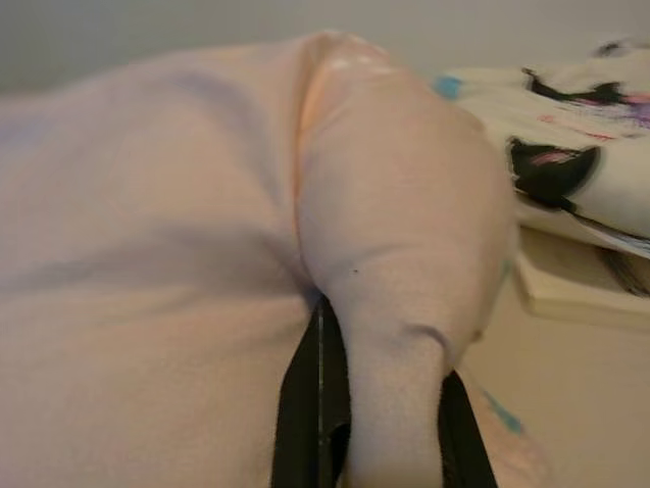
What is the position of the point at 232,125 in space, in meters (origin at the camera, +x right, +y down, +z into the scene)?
(-0.030, -0.038, 0.131)

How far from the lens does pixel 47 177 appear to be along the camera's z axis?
0.416 ft

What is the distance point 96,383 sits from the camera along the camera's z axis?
85 millimetres

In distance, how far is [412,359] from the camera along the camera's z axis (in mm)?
66

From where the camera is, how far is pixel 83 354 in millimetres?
90

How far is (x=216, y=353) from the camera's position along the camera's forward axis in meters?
0.093

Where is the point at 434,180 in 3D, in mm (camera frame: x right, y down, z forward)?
(27, -16, 101)

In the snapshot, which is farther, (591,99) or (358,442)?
(591,99)

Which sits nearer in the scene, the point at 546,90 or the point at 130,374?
the point at 130,374

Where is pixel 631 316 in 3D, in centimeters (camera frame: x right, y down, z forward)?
(25.9, 6.2, 35.0)

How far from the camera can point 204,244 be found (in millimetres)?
110

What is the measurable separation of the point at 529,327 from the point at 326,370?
0.331 m

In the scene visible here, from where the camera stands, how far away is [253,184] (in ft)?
0.388

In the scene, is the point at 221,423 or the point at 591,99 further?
the point at 591,99

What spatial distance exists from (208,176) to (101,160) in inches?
1.40

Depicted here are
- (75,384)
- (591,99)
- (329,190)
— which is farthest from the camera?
(591,99)

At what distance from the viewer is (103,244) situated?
10.8 centimetres

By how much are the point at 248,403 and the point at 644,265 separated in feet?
1.493

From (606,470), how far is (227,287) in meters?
0.280

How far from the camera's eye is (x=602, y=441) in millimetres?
270

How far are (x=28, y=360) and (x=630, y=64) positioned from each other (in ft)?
3.506

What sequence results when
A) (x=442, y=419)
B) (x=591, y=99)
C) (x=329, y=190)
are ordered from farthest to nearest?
(x=591, y=99) → (x=329, y=190) → (x=442, y=419)

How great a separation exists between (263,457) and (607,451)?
282 millimetres
